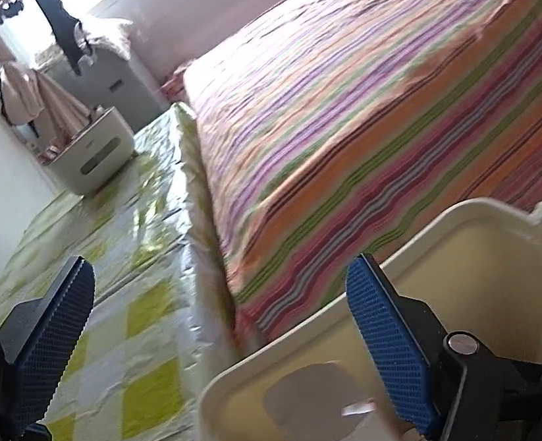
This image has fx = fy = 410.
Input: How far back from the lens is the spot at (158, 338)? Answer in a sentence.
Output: From the lens, the spot at (158, 338) is about 0.319 m away.
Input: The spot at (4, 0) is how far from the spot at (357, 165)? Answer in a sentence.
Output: The spot at (357, 165) and the spot at (4, 0) sit about 2.074 m from each other.
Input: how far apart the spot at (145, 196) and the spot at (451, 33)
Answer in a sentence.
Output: A straight line from the spot at (145, 196) to the spot at (451, 33) would be 0.503 m long.
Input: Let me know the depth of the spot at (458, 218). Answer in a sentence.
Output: The spot at (458, 218) is at a depth of 0.230 m.
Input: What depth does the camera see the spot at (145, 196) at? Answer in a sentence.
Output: The spot at (145, 196) lies at roughly 0.626 m from the camera.
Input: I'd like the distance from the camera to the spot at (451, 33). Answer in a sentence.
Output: The camera is separated from the spot at (451, 33) by 0.397 m.
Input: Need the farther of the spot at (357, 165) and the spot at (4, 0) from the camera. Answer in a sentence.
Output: Comparing how far the spot at (357, 165) and the spot at (4, 0) are from the camera, the farther is the spot at (4, 0).
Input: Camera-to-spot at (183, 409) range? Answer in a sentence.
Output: Relative to the camera, the spot at (183, 409) sits at a depth of 0.243 m.
